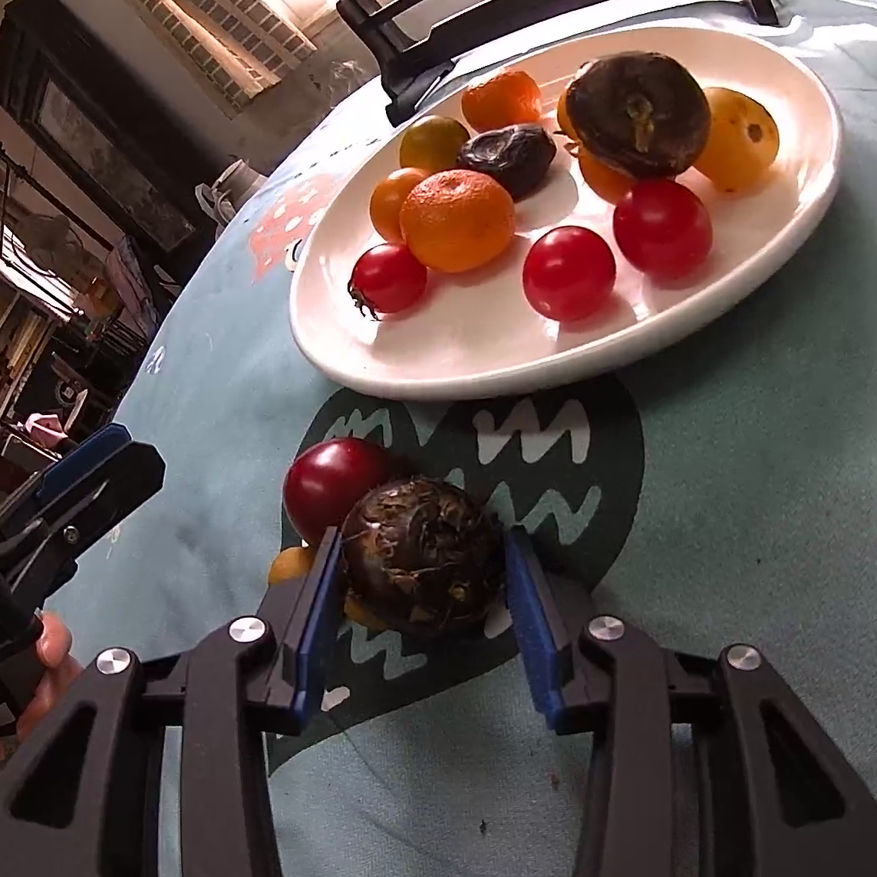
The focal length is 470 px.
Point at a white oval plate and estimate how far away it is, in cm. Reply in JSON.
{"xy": [474, 351], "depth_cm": 16.2}
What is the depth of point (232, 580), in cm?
19.1
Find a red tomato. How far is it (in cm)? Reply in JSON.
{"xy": [331, 485], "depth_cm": 13.6}
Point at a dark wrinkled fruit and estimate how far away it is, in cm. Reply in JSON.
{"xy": [423, 565], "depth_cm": 10.9}
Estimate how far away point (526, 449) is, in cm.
13.6
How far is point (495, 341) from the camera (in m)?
0.159
